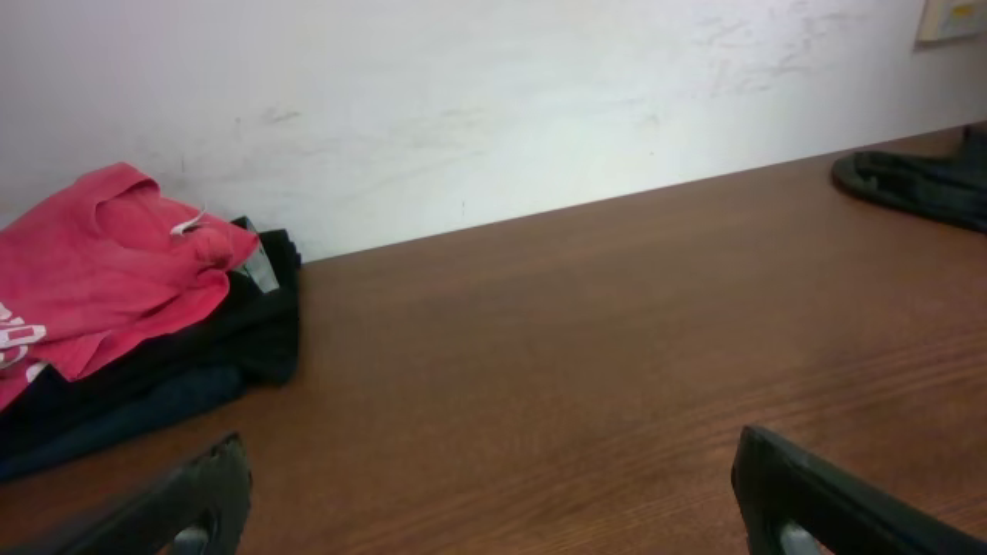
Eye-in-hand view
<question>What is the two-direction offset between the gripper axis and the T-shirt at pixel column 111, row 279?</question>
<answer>You'd move 283mm to the left and 90mm down.</answer>
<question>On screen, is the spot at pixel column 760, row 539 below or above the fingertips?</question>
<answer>The spot at pixel column 760, row 539 appears below the fingertips in the photo.</answer>
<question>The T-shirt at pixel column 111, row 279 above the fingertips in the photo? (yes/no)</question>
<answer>Yes.</answer>
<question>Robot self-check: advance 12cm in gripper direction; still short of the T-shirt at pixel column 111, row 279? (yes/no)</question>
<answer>yes</answer>
